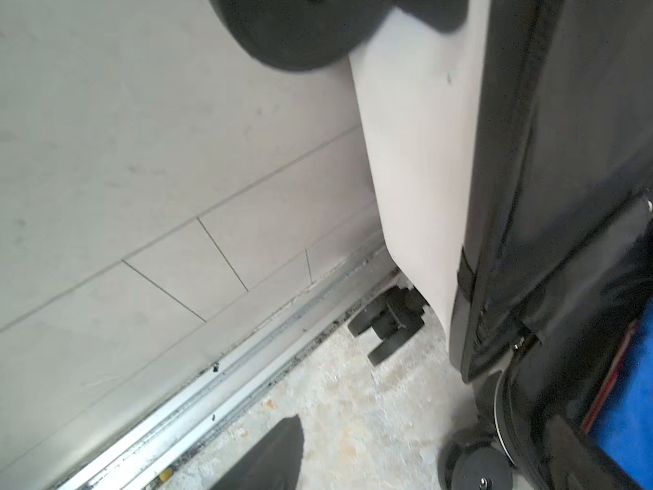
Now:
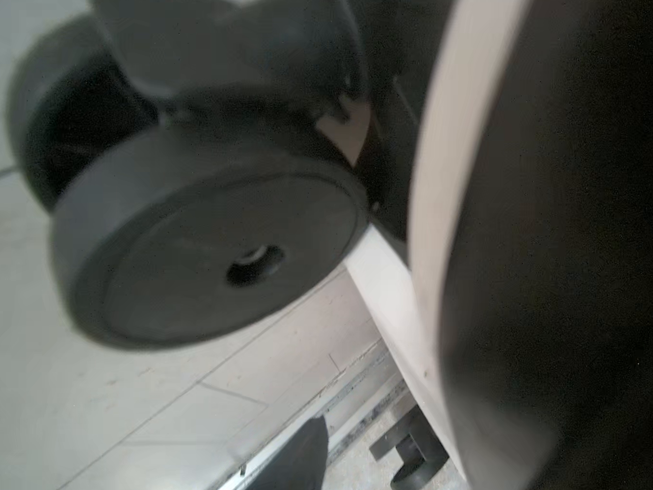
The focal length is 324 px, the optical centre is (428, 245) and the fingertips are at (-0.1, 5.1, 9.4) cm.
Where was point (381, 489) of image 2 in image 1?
[355, 372]
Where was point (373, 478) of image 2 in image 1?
[348, 364]
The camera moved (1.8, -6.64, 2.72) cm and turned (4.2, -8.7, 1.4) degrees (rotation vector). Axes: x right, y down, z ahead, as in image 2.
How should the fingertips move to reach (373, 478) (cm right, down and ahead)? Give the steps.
Same point in image 1: (348, 364)
Lens distortion: small, but non-square pixels can throw off triangulation
Depth by eye ≈ 30.0 cm
Right of the camera ≈ -5.0 cm
Down from the camera ≈ 20.1 cm
Offset = (right, down, depth) - fingertips = (-5.0, 20.1, 30.0) - (-0.1, 5.1, 9.4) = (-4.9, 15.0, 20.6) cm
Would closing now pinch that exact spot? no
